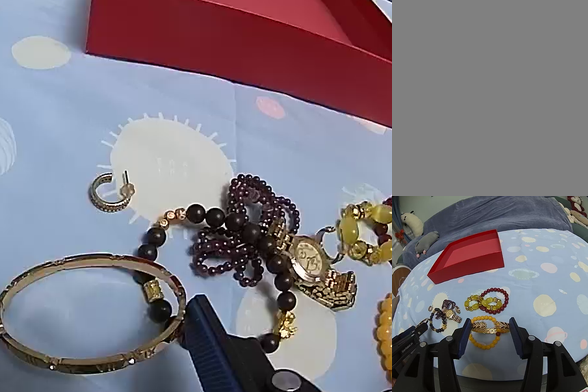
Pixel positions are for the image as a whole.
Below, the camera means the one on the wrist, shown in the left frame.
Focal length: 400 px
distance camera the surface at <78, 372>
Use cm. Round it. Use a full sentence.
Measured from the camera, the surface at <78, 372> is 11cm away.
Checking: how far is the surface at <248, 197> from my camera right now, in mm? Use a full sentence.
The distance between the lens and the surface at <248, 197> is 179mm.
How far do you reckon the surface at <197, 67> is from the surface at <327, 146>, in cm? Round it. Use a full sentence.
Taking depth into account, the surface at <197, 67> and the surface at <327, 146> are 9cm apart.
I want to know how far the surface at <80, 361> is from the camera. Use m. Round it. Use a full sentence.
The surface at <80, 361> appears at a camera distance of 0.11m.
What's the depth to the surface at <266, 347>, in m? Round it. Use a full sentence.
From the lens, the surface at <266, 347> is about 0.15m away.
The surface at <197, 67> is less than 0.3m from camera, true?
Yes
